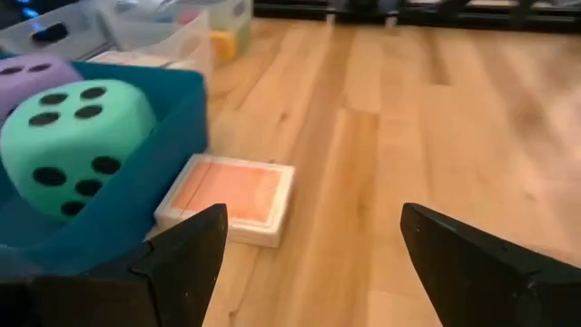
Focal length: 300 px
Could you estimate how far the orange-backed card pack is from the gripper's fingertips in each direction? Please give signed x, y, z in m, where the axes are x forward, y left, z up.
=> (0.118, 0.046, 0.005)
Position of the cyan die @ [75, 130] w.r.t. the fingertips, camera axes x forward, y left, z up, in m.
=> (0.066, 0.141, 0.041)
